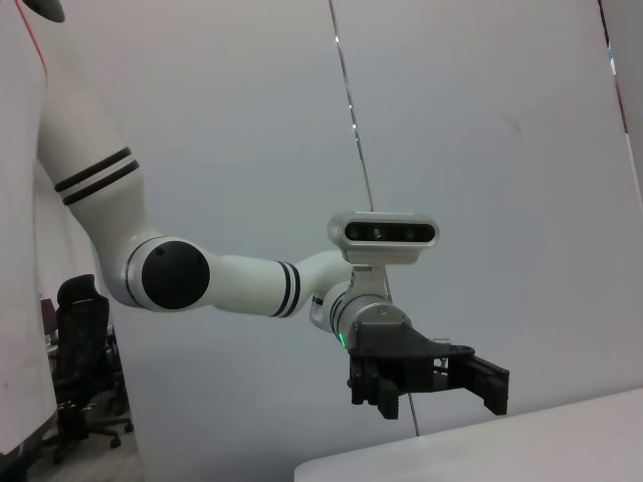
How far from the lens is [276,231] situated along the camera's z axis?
2.948 feet

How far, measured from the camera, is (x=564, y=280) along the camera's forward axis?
0.95 meters

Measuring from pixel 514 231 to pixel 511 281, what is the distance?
0.08 m

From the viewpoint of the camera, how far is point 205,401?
0.90 meters

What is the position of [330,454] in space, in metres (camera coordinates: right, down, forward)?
(0.003, 0.317, 0.913)

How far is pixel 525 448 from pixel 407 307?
0.25 metres

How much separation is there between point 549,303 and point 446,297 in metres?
0.16

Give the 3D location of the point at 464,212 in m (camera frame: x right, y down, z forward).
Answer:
(0.208, -0.046, 0.930)

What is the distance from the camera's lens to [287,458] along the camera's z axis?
0.91 metres

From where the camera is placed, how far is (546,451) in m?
0.77

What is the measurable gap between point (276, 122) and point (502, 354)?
493 mm

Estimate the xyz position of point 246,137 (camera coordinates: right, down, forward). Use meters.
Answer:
(-0.120, -0.155, 0.891)

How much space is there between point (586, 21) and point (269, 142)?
52.2cm

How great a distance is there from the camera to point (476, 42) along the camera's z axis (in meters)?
0.93

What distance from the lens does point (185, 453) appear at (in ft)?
2.94

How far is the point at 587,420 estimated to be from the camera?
0.85m

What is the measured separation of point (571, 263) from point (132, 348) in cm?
67.4

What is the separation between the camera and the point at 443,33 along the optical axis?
3.022 ft
